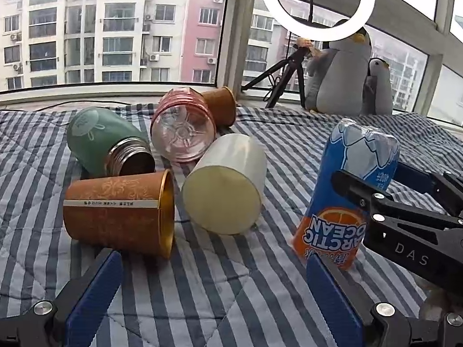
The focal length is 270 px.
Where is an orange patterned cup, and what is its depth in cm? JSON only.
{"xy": [119, 213], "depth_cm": 18.5}
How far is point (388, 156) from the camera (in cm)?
17.0
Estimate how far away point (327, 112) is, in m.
0.67
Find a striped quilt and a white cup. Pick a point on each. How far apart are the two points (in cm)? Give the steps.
Striped quilt: pixel (214, 345), depth ≈ 15.9 cm
White cup: pixel (222, 192), depth ≈ 23.4 cm
Gap across the image ≈ 10.0 cm
Depth gap = 23.4 − 15.9 = 7.5 cm
Straight-line distance = √(gap across the image² + depth gap²) = √(10.0² + 7.5²) = 12.5 cm
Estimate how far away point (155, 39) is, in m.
0.60
